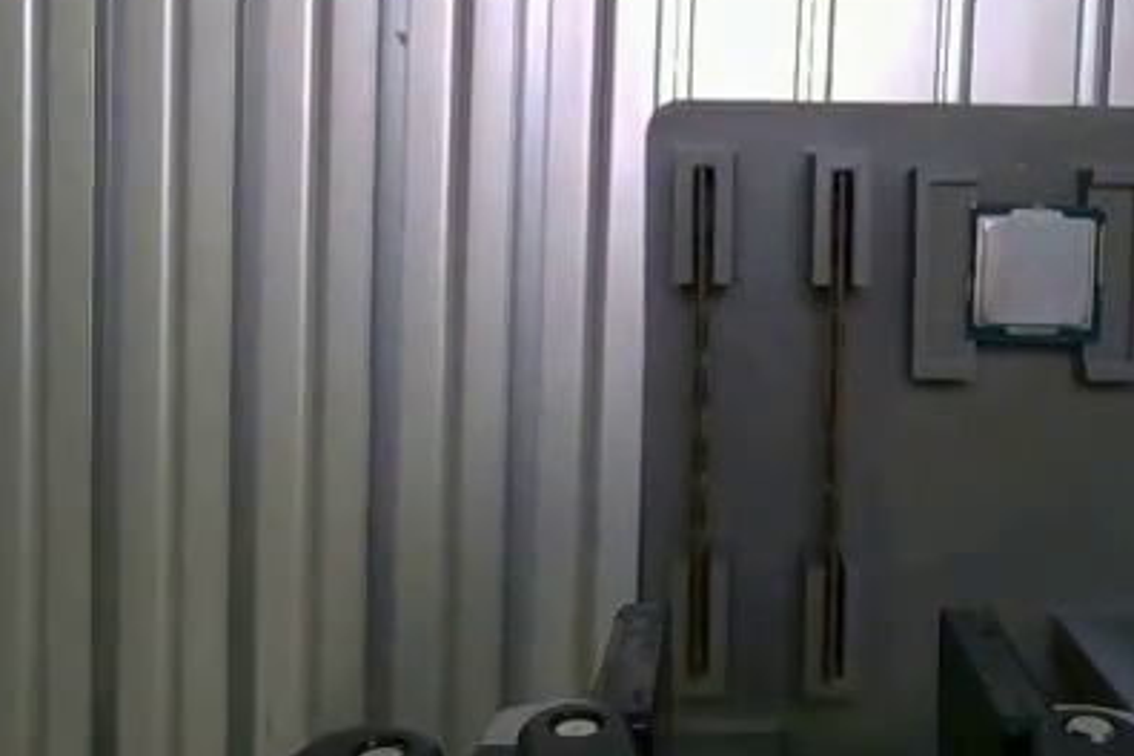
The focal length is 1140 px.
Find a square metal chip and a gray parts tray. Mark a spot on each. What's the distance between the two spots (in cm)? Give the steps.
Square metal chip: pixel (1032, 250), depth ≈ 30.1 cm
Gray parts tray: pixel (1020, 479), depth ≈ 31.6 cm
Difference across the image ≈ 6.4 cm
Depth difference = 31.6 - 30.1 = 1.5 cm
Straight-line distance = sqrt(difference across the image^2 + depth difference^2) = sqrt(6.4^2 + 1.5^2) = 6.6 cm
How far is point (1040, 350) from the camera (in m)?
0.314
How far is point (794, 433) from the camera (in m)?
0.315
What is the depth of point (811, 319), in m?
0.312
